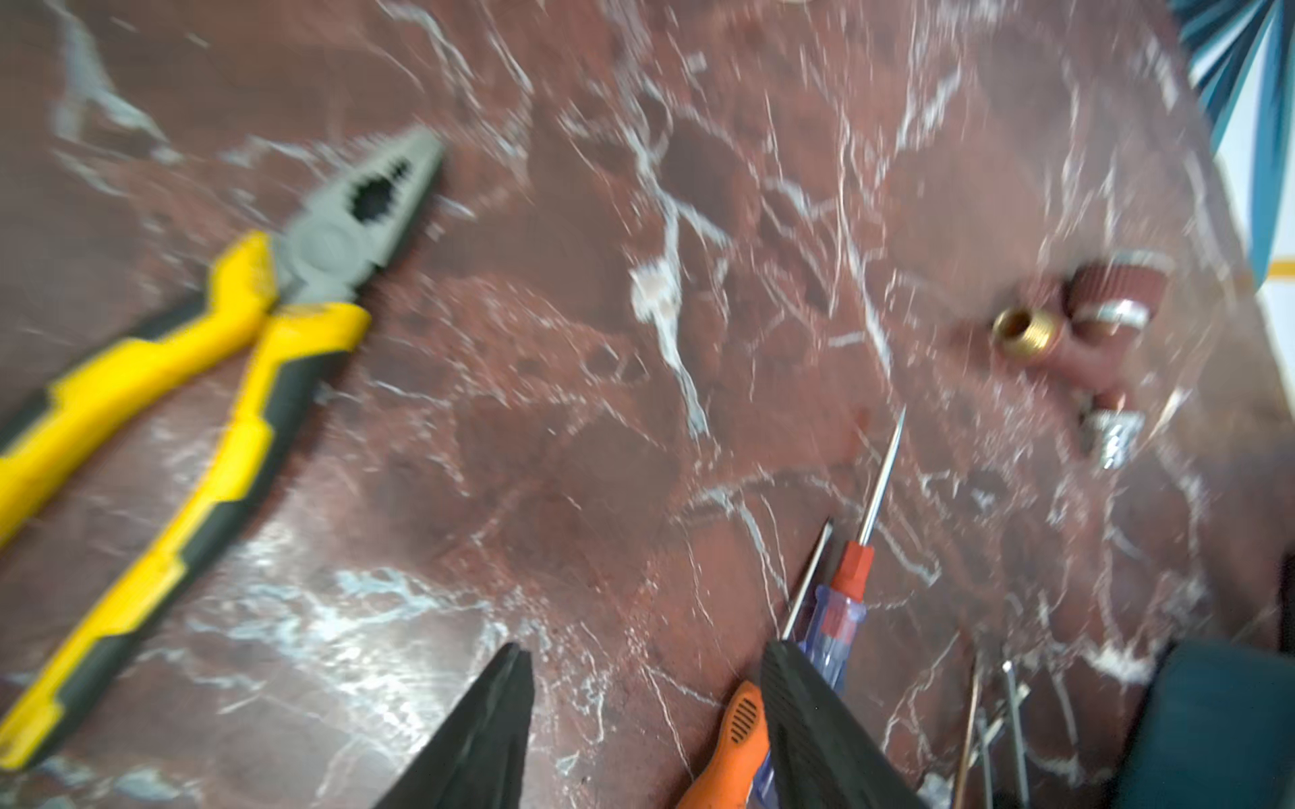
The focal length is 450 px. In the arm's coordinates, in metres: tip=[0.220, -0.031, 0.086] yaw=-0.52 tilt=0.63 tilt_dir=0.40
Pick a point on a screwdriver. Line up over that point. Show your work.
Screwdriver: at (717, 779)
Spot straight below the gripper: (562, 557)
Offset right in the picture ≈ 0.055 m
Offset up in the picture ≈ -0.079 m
Picture right, in the arm's axes = (cos(yaw), sin(yaw)) = (cos(-0.52), sin(-0.52)) = (0.868, -0.497)
Picture up, in the arm's axes = (-sin(yaw), cos(yaw)) = (0.497, 0.868)
Move = offset right × picture right + offset up × picture up = 0.055 × (0.868, -0.497) + (-0.079) × (0.497, 0.868) = (0.008, -0.096) m
New position = tip + move = (0.220, -0.031) + (0.008, -0.096) = (0.228, -0.127) m
Distance to move = √(0.008² + (-0.096)²) = 0.096 m
Lined up to begin with (within 0.02 m)? 0.096 ≥ 0.02, so no
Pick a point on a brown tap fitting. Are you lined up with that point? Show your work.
Brown tap fitting: at (1076, 344)
Spot straight below the gripper: (562, 557)
Offset right in the picture ≈ 0.260 m
Offset up in the picture ≈ 0.082 m
Picture right, in the arm's axes = (cos(yaw), sin(yaw)) = (cos(-0.52), sin(-0.52)) = (0.868, -0.497)
Picture up, in the arm's axes = (-sin(yaw), cos(yaw)) = (0.497, 0.868)
Move = offset right × picture right + offset up × picture up = 0.260 × (0.868, -0.497) + 0.082 × (0.497, 0.868) = (0.266, -0.058) m
New position = tip + move = (0.220, -0.031) + (0.266, -0.058) = (0.486, -0.089) m
Distance to move = √(0.266² + (-0.058)²) = 0.272 m
Lined up (within 0.02 m)? 0.272 ≥ 0.02, so no
